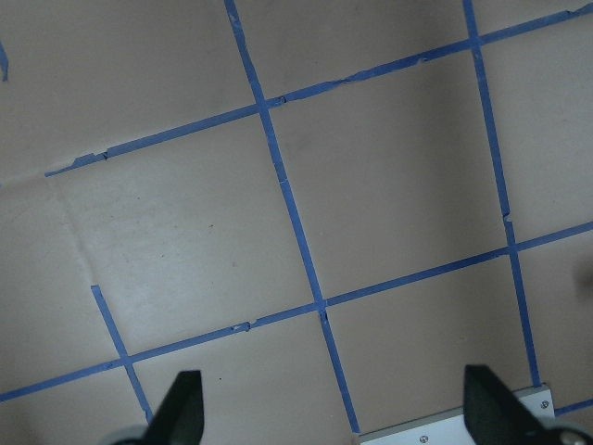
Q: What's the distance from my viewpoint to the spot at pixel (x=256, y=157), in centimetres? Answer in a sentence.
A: The z-distance from the camera to the spot at pixel (x=256, y=157) is 47.7 centimetres.
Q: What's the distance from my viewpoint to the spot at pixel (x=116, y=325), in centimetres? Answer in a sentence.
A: The z-distance from the camera to the spot at pixel (x=116, y=325) is 51.4 centimetres.
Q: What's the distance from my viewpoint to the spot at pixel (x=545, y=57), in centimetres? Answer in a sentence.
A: The z-distance from the camera to the spot at pixel (x=545, y=57) is 46.5 centimetres.
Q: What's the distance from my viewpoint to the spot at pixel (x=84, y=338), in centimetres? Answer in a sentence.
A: The z-distance from the camera to the spot at pixel (x=84, y=338) is 51.6 centimetres.
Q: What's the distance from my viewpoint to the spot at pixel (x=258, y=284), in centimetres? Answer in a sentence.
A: The z-distance from the camera to the spot at pixel (x=258, y=284) is 51.0 centimetres.
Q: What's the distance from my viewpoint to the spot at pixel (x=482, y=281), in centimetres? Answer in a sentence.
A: The z-distance from the camera to the spot at pixel (x=482, y=281) is 52.0 centimetres.
